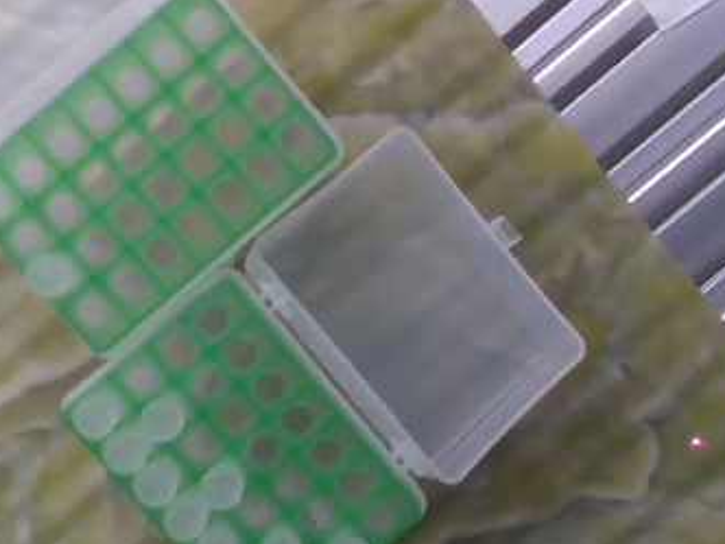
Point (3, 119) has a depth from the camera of 50.9 cm.
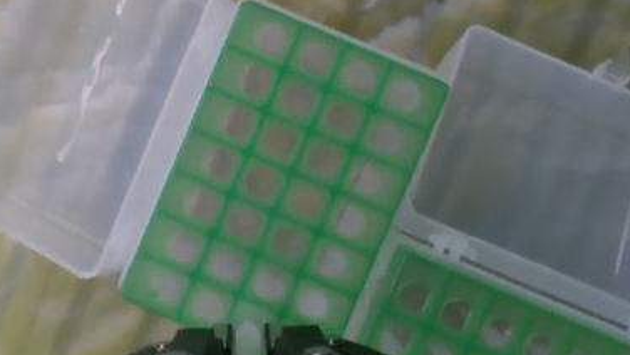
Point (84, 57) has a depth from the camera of 39.9 cm.
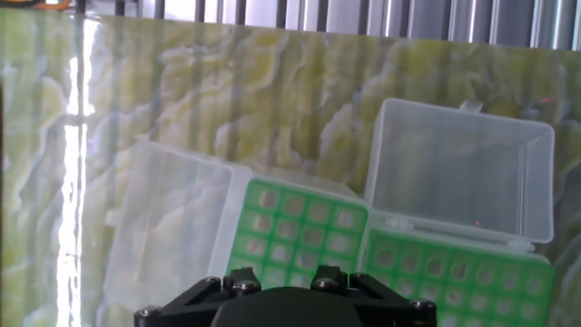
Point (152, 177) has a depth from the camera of 40.8 cm.
